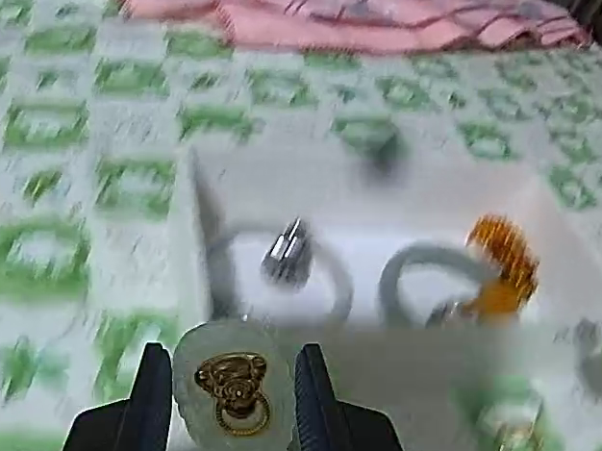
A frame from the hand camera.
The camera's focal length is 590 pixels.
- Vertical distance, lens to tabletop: 0.184 m
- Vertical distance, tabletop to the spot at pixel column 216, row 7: 0.017 m
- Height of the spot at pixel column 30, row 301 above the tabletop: 0.000 m
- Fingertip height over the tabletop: 0.071 m
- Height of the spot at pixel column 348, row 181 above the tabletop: 0.028 m
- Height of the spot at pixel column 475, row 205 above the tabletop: 0.019 m
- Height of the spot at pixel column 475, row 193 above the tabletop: 0.026 m
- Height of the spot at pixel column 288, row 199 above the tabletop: 0.015 m
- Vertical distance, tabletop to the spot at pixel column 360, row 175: 0.031 m
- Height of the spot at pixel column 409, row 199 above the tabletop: 0.020 m
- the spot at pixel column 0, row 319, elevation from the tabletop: 0.000 m
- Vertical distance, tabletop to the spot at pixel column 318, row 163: 0.036 m
